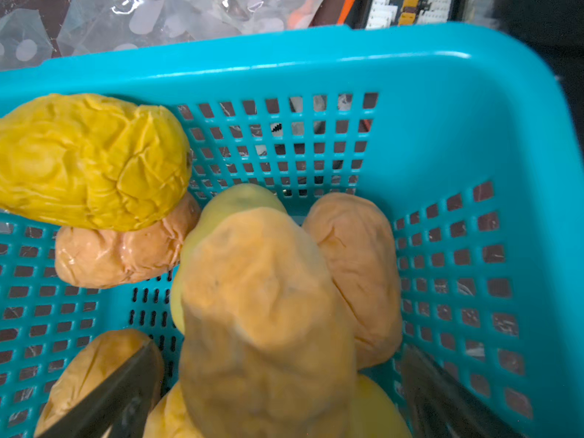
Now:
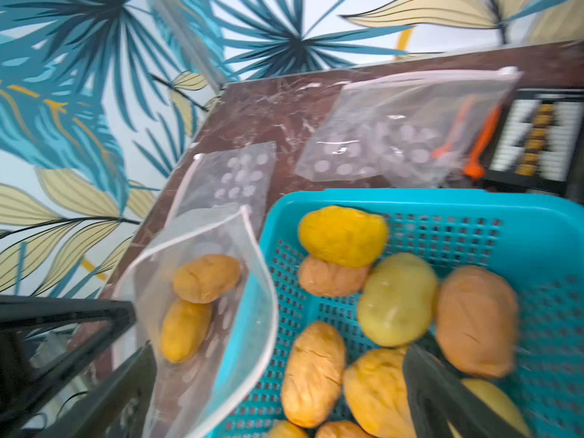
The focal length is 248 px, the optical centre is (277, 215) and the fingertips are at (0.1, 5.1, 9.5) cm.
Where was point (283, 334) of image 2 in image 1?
[41, 374]
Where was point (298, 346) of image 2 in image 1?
[50, 403]
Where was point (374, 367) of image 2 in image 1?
[184, 412]
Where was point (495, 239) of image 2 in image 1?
[370, 137]
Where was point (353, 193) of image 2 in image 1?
[103, 64]
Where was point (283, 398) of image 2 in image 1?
out of view
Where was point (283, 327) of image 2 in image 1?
[35, 364]
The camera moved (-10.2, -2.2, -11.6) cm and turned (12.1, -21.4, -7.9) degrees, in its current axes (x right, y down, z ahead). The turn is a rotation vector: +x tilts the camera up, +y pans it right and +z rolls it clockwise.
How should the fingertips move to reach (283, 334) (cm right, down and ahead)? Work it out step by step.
In image 1: (41, 374)
Lens distortion: small
Without the rotation = (41, 374) rotated by (-12.1, 21.4, 7.9) degrees = (139, 379)
Parallax in x = 139 − 283 = -144 px
Pixels from centre = 139 − 277 = -138 px
Depth = (focal length × move right − pixels from centre × move ahead) / parallax = (248 × (-10.2) − (-138) × (-11.6)) / (-144) = (-2529.6 − 1600.8) / (-144) = -4130.4 / (-144) = 28.7 cm
Right of the camera ≈ 0.7 cm
Down from the camera ≈ 12.8 cm
From the fingertips = (right, down, depth) − fingertips = (0.7, 12.8, 28.7) − (0.1, 5.1, 9.5) = (0.6, 7.7, 19.2) cm
Between the fingers? no
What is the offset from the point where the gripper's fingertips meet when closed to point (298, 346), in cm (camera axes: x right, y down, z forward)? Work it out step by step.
In image 1: (50, 403)
Lens distortion: small
Without the rotation = (50, 403) rotated by (-12.1, 21.4, 7.9) degrees = (138, 410)
Parallax in x = 138 − 298 = -160 px
Pixels from centre = 138 − 277 = -139 px
Depth = (focal length × move right − pixels from centre × move ahead) / parallax = (248 × (-10.2) − (-139) × (-11.6)) / (-160) = (-2529.6 − 1612.4) / (-160) = -4142 / (-160) = 25.9 cm
Right of the camera ≈ 2.2 cm
Down from the camera ≈ 12.8 cm
From the fingertips = (right, down, depth) − fingertips = (2.2, 12.8, 25.9) − (0.1, 5.1, 9.5) = (2.1, 7.7, 16.4) cm
Between the fingers? no
